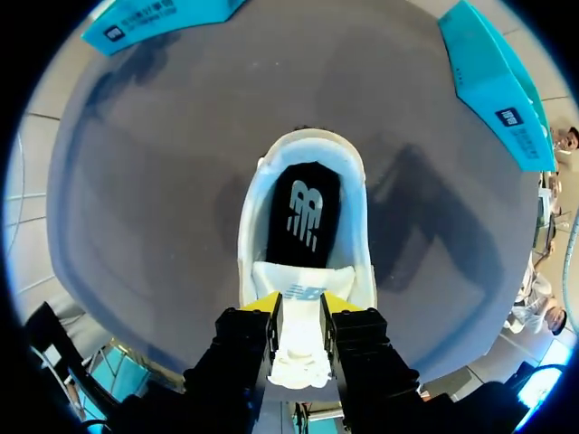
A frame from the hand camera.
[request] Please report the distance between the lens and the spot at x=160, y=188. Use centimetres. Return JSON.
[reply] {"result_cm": 18.5}
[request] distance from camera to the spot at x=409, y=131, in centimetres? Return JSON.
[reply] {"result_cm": 20.0}
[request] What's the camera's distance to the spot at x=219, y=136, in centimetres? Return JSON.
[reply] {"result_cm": 18.4}
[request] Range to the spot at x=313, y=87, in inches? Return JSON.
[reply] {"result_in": 7.2}
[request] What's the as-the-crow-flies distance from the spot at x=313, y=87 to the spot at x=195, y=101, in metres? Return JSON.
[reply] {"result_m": 0.145}
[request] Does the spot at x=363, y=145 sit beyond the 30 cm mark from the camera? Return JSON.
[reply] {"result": false}
